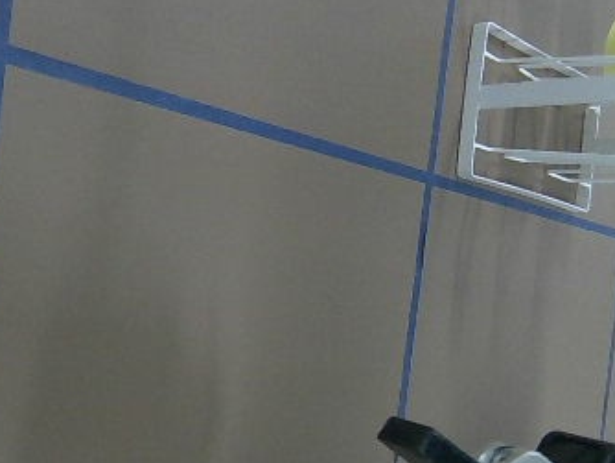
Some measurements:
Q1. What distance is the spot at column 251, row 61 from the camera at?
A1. 55.9 cm

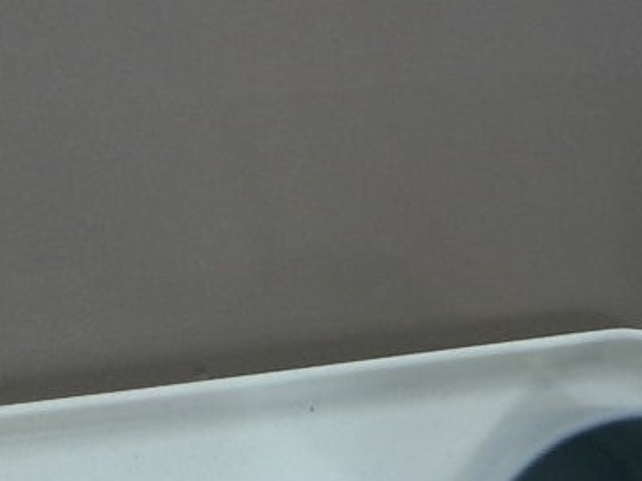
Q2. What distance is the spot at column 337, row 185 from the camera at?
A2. 24.1 cm

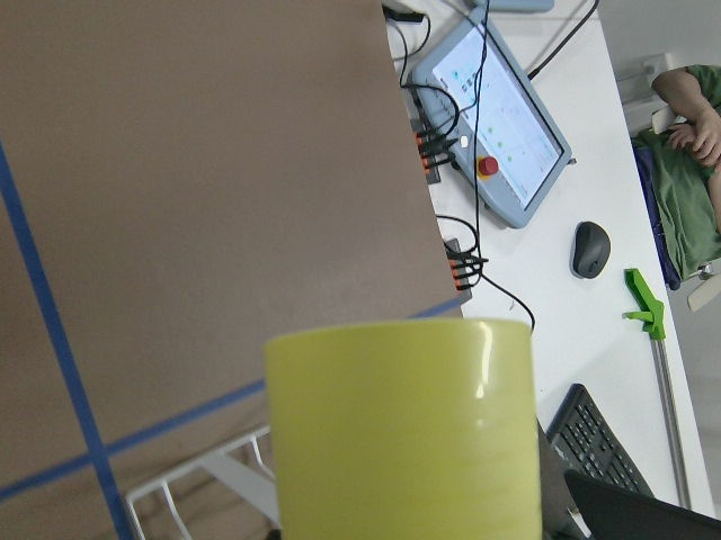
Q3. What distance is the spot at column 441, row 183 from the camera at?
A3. 74.0 cm

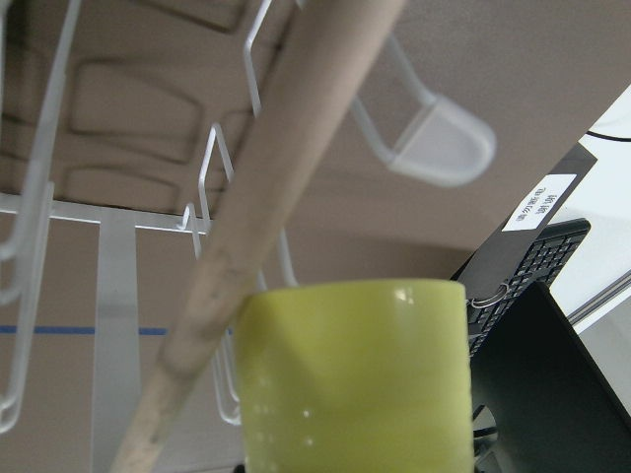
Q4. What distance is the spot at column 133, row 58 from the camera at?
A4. 22.6 cm

